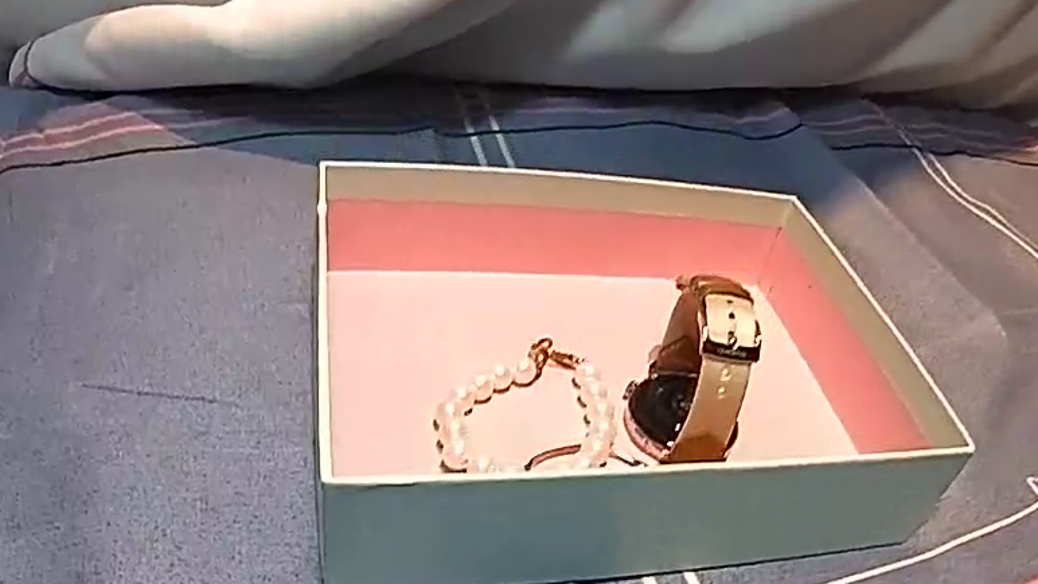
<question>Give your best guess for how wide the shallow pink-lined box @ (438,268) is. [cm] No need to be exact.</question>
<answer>21</answer>
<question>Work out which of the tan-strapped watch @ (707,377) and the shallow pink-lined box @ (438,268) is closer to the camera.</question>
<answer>tan-strapped watch</answer>
